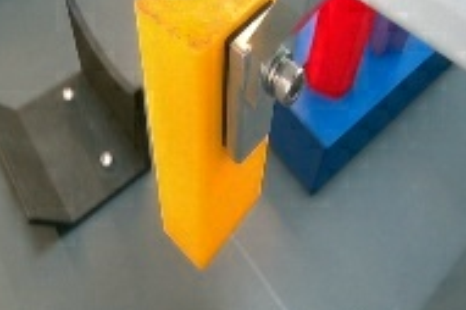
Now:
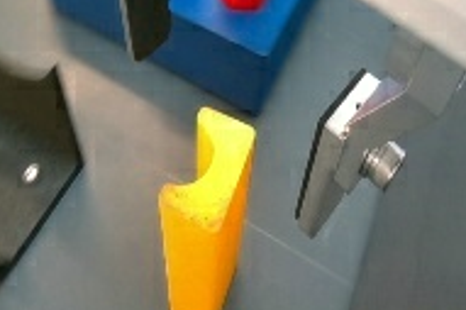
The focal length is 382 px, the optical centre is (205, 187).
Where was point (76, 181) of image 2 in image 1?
[140, 182]
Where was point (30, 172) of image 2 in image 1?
[105, 157]
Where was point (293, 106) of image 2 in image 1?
[351, 200]
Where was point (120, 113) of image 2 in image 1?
hidden
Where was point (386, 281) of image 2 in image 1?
out of view
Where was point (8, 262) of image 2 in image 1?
[69, 223]
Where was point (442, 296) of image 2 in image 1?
out of view
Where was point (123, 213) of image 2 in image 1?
hidden
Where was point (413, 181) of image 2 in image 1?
out of view
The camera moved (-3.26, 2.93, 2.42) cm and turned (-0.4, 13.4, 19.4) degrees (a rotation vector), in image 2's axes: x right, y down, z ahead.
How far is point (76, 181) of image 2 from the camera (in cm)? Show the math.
Match in image 1: (140, 182)
Lens distortion: small
With the camera's turn undone = (140, 182) rotated by (0.4, -13.4, -19.4) degrees = (46, 218)
Shift in y = 218 - 181 = 37 px
Pixels from centre = 218 - 187 = 31 px
Depth = (focal length * move down - pixels from centre * move ahead) / shift = (382 * 2.93 - 31 * 2.42) / 37 = (1119.26 - 75.02) / 37 = 1044.24 / 37 = 28.2 cm
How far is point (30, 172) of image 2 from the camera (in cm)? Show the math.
Match in image 1: (105, 157)
Lens distortion: small, but non-square pixels can throw off triangulation
Depth ≈ 28.0 cm
